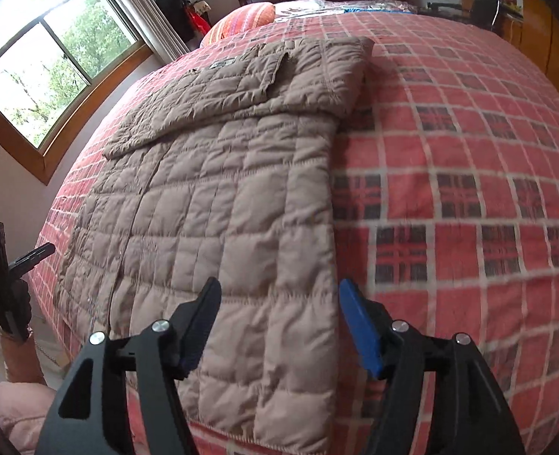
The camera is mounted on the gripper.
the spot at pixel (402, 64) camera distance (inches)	9.2
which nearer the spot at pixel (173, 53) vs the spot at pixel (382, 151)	spot at pixel (382, 151)
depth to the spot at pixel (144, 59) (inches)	51.3
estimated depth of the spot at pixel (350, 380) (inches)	5.1
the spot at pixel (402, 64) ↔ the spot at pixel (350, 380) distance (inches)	14.8
